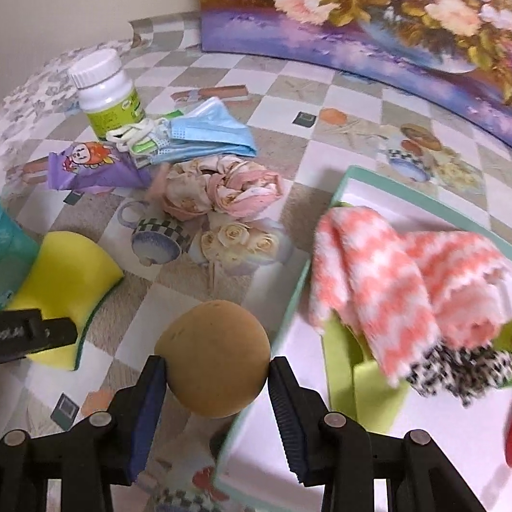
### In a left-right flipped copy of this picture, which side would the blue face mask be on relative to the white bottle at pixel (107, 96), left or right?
left

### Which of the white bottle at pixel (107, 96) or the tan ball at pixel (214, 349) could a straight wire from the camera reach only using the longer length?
the white bottle

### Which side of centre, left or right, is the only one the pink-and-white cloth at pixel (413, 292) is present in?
right

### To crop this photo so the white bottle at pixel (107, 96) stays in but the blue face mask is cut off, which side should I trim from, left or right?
right

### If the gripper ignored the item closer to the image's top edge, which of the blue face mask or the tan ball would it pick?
the tan ball

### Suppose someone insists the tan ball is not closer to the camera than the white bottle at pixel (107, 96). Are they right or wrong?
wrong

